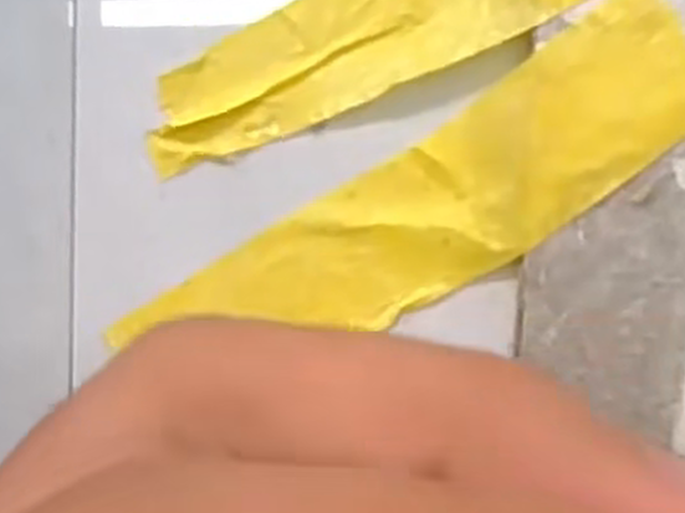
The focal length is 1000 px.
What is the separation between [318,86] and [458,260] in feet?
0.10

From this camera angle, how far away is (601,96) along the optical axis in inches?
5.48

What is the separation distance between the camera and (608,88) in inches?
5.48

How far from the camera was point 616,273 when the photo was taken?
0.464 ft

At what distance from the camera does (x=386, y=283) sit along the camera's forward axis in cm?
14.1

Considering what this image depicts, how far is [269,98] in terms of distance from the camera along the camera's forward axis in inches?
5.47

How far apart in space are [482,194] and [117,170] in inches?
1.94

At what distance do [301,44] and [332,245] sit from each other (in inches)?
1.10

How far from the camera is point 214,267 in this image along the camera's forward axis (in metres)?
0.14

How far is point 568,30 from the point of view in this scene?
0.14m

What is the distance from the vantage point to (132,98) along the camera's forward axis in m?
0.14

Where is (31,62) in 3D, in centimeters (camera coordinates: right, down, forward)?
(-4.4, -2.8, 13.6)

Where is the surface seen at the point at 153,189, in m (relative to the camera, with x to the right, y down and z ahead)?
(-0.027, -0.010, 0.139)

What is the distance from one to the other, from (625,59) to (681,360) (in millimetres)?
39

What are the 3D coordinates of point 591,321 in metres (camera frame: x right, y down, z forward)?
(0.031, 0.008, 0.142)

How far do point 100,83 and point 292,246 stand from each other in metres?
0.04

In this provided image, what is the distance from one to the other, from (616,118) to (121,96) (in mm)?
64

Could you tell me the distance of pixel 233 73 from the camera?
138 mm
